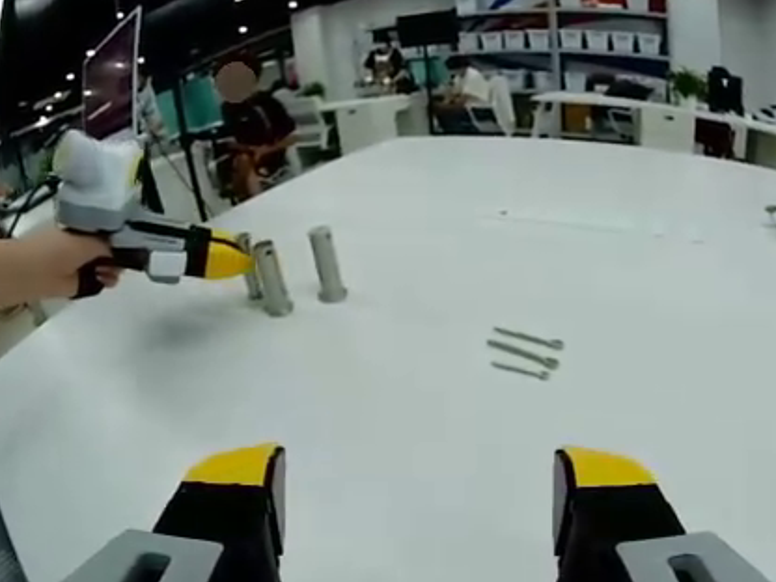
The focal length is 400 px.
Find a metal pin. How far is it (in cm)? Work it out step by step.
Location: (323, 239)
Endpoints: (315, 228), (335, 302)
Apparent size = sqrt((335 - 315)^2 + (302 - 228)^2) = 77 px
Physical size ≈ 6.8 cm
Distance = focal length * physical size / apparent size = 400 * 6.8 / 77 = 35.3 cm
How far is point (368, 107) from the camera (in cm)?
334.3
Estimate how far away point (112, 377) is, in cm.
27.0
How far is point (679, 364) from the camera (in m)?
0.217
